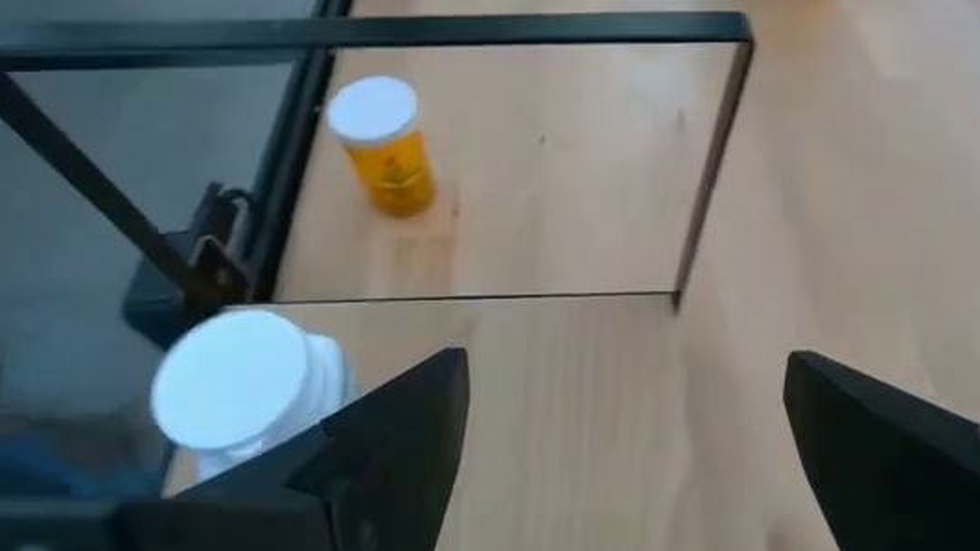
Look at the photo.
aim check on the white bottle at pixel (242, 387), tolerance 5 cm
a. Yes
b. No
b.
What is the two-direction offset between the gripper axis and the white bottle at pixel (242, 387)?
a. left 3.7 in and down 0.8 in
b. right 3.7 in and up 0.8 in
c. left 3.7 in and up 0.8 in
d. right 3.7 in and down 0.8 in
a.
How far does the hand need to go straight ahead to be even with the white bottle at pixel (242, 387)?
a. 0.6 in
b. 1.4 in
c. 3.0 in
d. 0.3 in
b.
